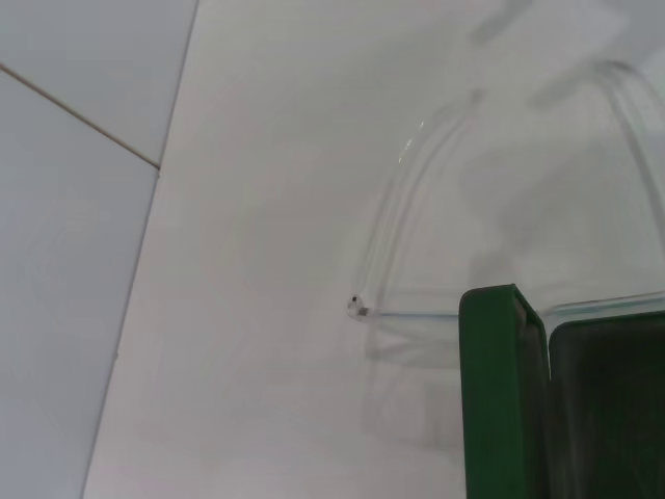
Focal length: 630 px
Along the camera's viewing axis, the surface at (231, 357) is 0.372 m out.
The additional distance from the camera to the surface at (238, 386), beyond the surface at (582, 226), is 0.075 m.
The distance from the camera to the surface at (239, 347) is 0.371 m.
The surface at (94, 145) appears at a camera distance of 0.425 m.
